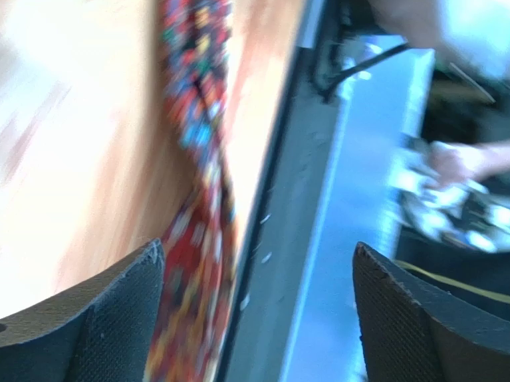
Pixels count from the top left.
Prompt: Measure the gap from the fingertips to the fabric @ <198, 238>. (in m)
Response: 0.141 m

